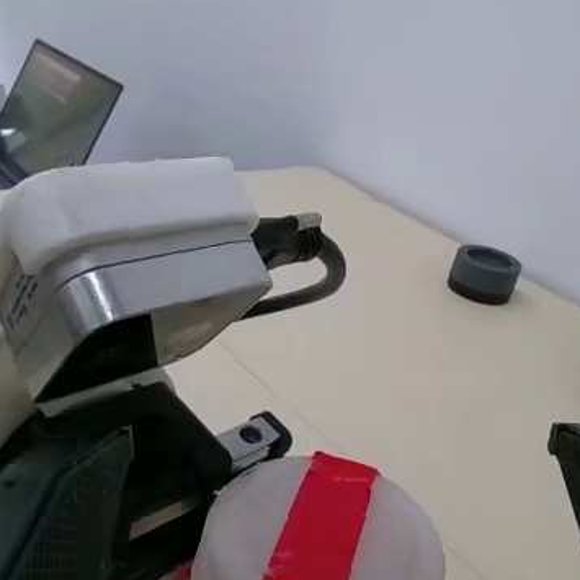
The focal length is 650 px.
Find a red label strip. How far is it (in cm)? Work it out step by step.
Position in the image: (312, 557)
Edges: (288, 518), (358, 542)
Size in pixels = sqrt((358 - 288)**2 + (542 - 518)**2) = 74 px
True size ~ 1.1 cm
Distance from the camera = focal length * true size / size in pixels = 650 * 1.1 / 74 = 9.7 cm
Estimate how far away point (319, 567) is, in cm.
9.3
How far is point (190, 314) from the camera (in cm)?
11.1
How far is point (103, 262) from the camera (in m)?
0.100
